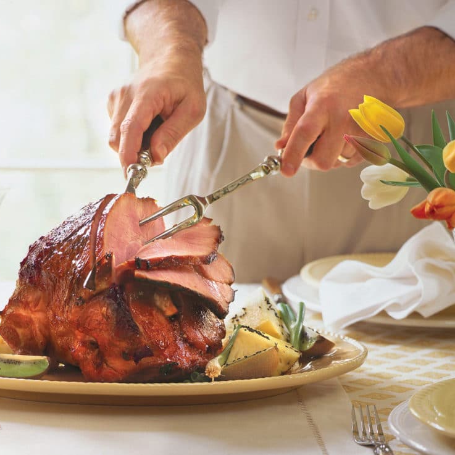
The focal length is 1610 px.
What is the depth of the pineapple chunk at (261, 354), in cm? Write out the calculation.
Endpoints: (227, 354), (300, 353)
True size: about 6.7 cm
Size in pixels = sqrt((300 - 227)^2 + (354 - 353)^2) = 73 px
Distance from the camera = focal length * true size / size in pixels = 1610 * 6.7 / 73 = 147.8 cm
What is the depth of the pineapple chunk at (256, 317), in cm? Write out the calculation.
Endpoints: (225, 326), (286, 327)
True size: about 6.0 cm
Size in pixels = sqrt((286 - 225)^2 + (327 - 326)^2) = 61 px
Distance from the camera = focal length * true size / size in pixels = 1610 * 6.0 / 61 = 158.4 cm
